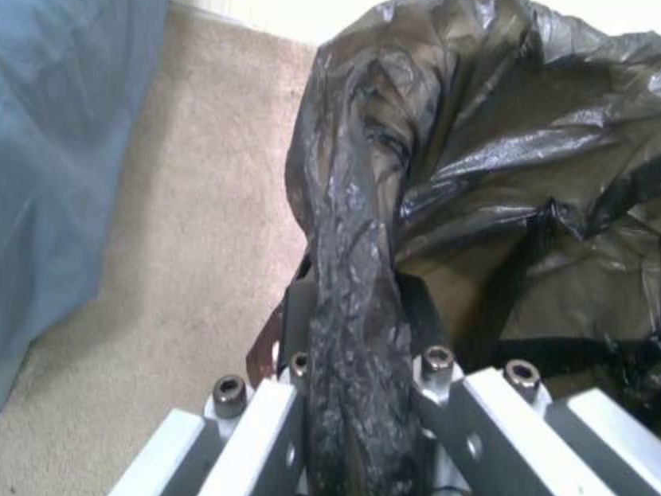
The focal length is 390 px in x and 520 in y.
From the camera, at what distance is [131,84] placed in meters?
0.487

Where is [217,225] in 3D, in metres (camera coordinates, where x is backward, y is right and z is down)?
(-0.603, -0.178, -0.026)

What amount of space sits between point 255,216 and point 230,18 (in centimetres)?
44.8

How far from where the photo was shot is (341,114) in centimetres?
13.3

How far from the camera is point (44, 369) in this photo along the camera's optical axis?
44.0cm

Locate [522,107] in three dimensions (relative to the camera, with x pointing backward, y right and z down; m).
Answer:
(-0.182, 0.088, -0.048)

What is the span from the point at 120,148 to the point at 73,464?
272 millimetres

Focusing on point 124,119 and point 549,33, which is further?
point 124,119

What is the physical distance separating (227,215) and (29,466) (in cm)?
34.6

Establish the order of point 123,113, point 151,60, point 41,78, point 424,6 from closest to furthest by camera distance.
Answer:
point 424,6 → point 41,78 → point 123,113 → point 151,60

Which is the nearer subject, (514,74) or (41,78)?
(514,74)

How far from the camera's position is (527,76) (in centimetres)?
17.5

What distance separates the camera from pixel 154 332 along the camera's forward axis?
1.628 feet

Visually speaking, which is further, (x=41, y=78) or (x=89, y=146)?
(x=89, y=146)

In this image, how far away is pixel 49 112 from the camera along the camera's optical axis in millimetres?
306

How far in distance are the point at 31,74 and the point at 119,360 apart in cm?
27.3

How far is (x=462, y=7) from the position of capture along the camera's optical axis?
16.1cm

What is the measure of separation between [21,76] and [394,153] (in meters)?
0.299

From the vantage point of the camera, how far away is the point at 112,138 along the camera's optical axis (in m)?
0.431

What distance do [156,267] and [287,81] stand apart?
0.437 m

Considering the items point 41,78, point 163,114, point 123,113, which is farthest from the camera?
point 163,114

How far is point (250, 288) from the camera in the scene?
570 mm

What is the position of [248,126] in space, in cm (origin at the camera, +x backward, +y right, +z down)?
(-72.8, -15.7, -17.2)
